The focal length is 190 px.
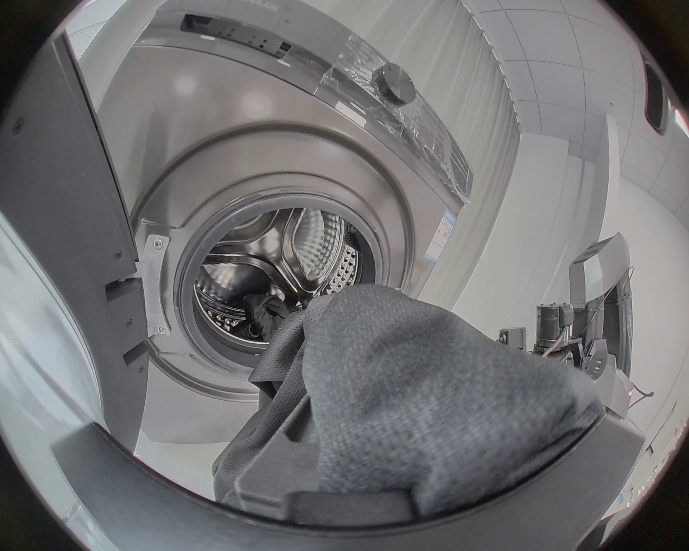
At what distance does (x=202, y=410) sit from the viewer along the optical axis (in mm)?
246

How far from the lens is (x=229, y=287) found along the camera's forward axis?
0.480m

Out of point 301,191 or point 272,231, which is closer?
point 301,191

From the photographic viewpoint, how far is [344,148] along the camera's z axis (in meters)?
0.193

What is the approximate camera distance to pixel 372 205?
255 millimetres

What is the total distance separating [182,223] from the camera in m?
0.148

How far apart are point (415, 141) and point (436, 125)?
2.92 inches

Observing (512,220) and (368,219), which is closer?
(368,219)

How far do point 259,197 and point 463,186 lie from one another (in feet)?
1.223

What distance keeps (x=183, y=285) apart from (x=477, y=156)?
190.3cm

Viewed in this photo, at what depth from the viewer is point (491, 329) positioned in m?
1.889

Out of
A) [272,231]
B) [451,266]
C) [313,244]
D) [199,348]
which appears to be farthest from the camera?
[451,266]

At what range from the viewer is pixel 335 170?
20.6 centimetres

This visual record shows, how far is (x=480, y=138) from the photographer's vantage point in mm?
1093

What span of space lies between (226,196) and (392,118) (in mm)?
217

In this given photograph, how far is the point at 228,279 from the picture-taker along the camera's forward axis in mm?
473

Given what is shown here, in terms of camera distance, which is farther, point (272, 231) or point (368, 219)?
point (272, 231)

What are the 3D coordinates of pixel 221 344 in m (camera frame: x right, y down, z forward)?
(-0.209, 0.118, 0.270)

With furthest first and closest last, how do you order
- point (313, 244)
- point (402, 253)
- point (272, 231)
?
1. point (313, 244)
2. point (272, 231)
3. point (402, 253)

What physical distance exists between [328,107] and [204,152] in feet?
0.436

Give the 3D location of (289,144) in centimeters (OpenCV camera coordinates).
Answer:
(-5.7, -13.6, 16.5)

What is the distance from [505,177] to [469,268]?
1250 millimetres

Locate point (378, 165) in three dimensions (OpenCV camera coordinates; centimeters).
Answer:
(4.4, -14.5, 22.1)
